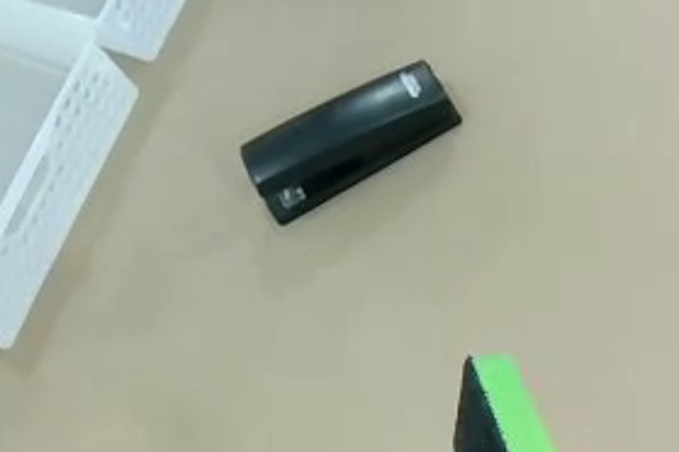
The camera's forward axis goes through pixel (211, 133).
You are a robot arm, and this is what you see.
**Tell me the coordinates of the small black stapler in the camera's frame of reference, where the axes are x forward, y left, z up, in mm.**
(460, -52, -13)

